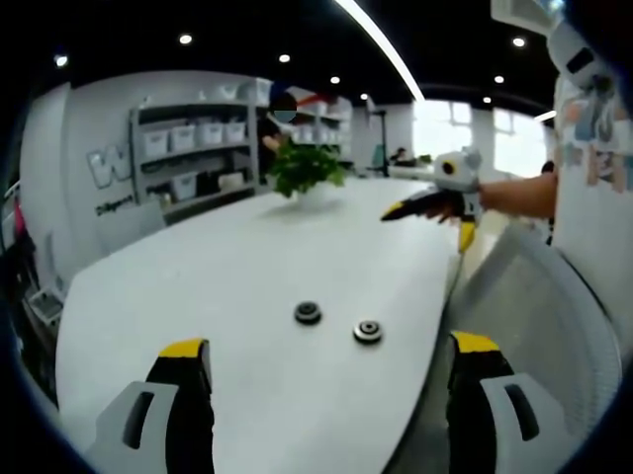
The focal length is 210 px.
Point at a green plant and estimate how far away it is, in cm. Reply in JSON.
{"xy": [300, 167], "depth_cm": 81.2}
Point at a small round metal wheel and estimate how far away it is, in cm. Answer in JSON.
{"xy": [368, 331], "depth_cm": 27.3}
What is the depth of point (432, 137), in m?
3.774
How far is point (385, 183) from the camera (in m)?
1.539
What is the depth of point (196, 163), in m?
2.167
